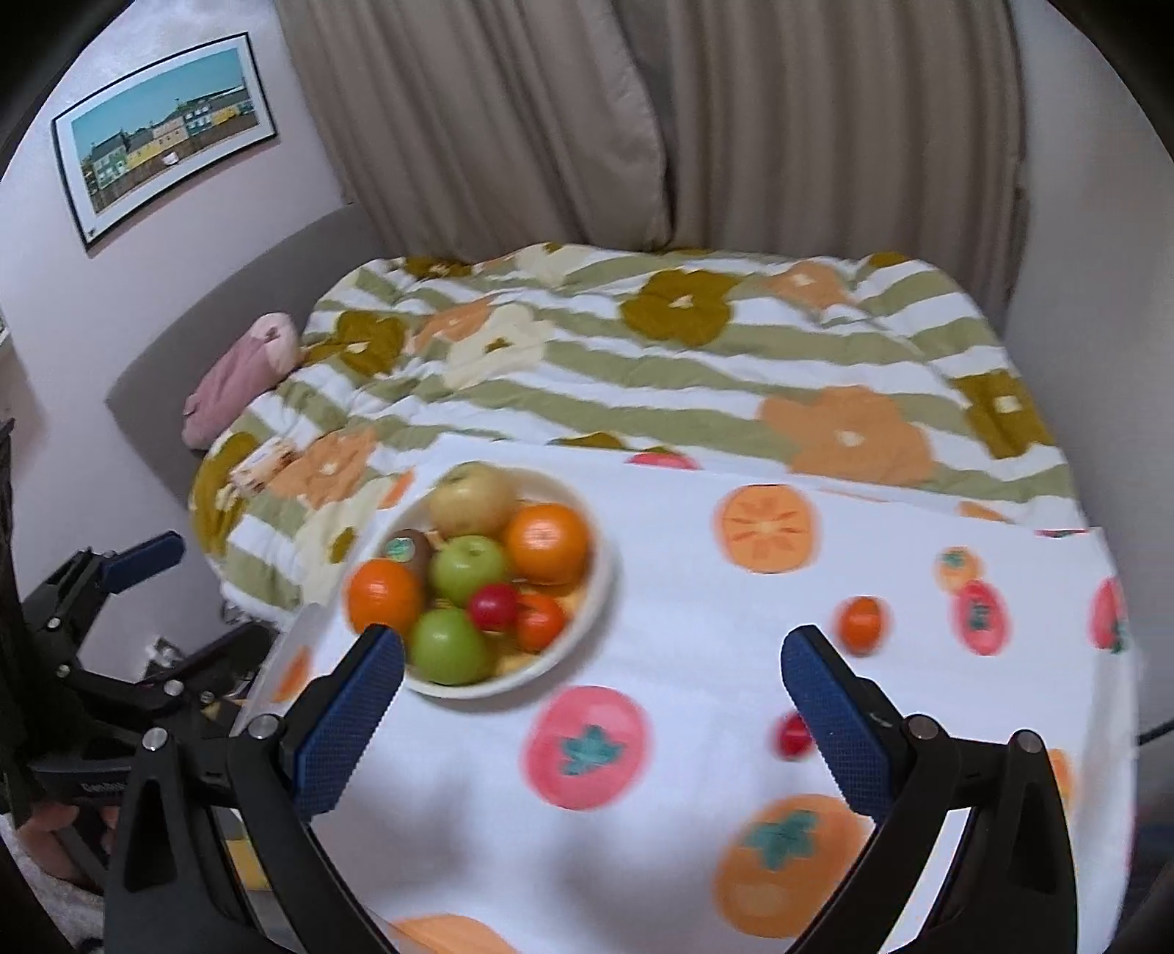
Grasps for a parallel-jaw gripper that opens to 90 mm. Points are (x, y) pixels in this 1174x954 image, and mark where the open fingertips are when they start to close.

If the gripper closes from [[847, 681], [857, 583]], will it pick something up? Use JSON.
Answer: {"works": true}

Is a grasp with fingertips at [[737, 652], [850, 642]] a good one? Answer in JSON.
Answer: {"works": false, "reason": "finger_hits_object"}

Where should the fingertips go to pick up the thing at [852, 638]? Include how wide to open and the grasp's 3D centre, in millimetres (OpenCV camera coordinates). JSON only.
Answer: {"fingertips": [[828, 606], [885, 656]], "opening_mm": 55, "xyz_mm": [178, 86, 251]}

